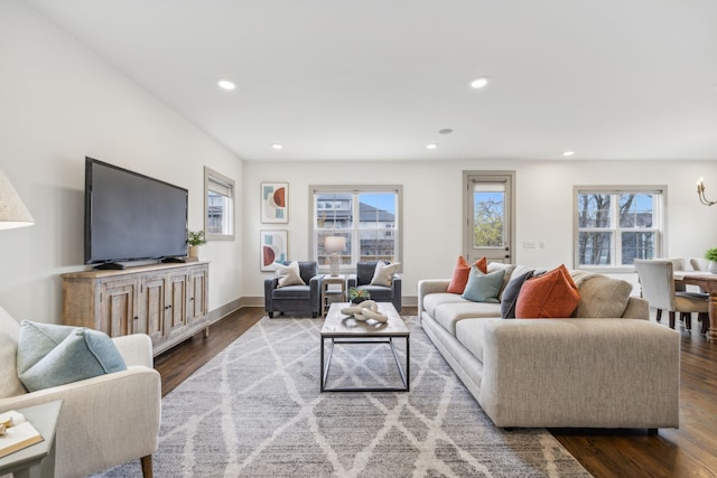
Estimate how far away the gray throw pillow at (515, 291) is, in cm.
239.6
